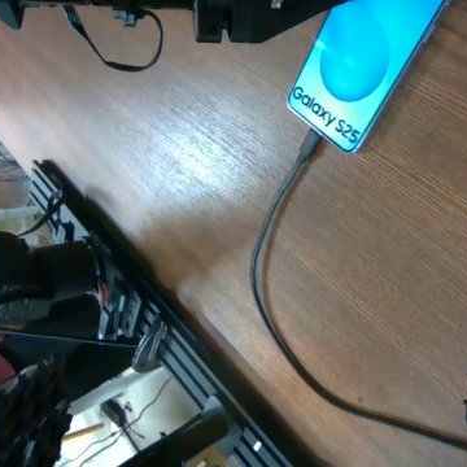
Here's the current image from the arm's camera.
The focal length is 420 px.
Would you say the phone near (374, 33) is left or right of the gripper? right
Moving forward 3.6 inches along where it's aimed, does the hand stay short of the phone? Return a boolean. true
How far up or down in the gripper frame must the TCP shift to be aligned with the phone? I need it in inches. 3.0 inches up
